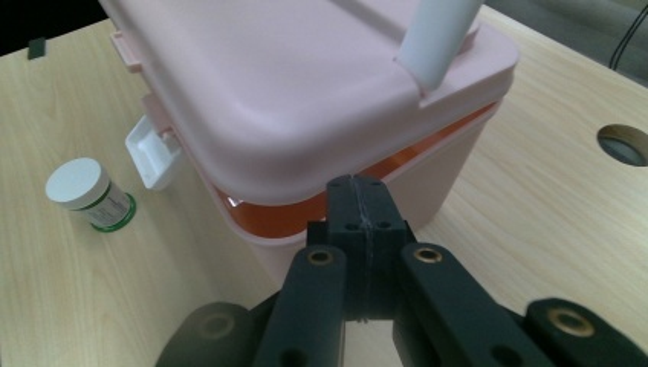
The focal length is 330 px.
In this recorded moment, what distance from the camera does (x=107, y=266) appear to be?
26.6 centimetres

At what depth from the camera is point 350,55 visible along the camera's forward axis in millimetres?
132

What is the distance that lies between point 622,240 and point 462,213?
0.117 m

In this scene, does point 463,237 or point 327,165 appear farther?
point 463,237

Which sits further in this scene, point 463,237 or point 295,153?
point 463,237

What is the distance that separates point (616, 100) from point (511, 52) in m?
0.272

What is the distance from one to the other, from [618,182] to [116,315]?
41.4 centimetres

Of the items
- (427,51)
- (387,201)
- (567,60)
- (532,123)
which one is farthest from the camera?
(567,60)

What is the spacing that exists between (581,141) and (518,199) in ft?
0.313

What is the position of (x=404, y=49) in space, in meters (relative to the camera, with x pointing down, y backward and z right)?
(-0.049, -0.121, 0.030)

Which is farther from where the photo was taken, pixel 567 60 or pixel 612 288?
pixel 567 60

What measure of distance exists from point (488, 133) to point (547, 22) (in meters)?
1.601

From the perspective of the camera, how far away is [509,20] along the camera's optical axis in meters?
0.411

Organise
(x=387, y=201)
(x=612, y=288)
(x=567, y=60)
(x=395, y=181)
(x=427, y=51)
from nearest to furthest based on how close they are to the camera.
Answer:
(x=387, y=201), (x=427, y=51), (x=395, y=181), (x=612, y=288), (x=567, y=60)

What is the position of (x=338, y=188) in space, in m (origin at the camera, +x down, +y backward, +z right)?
(0.002, -0.099, 0.004)

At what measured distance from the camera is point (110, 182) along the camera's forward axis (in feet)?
0.880

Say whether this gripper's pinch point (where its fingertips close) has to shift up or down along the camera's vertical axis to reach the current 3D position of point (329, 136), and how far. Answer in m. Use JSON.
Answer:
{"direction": "up", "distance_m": 0.022}

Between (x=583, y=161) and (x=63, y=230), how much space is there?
0.460 metres

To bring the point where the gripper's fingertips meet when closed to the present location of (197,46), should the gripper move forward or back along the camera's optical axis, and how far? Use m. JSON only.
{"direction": "forward", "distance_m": 0.020}

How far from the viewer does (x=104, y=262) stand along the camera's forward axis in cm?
26.8

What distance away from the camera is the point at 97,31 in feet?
1.516

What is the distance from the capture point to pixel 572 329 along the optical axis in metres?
0.053

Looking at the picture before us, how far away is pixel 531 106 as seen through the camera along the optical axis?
1.088ft

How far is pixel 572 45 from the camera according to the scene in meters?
1.411

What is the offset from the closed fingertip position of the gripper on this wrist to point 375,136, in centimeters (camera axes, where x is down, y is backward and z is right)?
(-2.3, -1.0, 1.0)

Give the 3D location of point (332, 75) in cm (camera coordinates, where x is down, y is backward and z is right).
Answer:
(-4.0, -12.4, 0.3)

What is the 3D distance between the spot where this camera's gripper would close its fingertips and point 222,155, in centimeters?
4.6
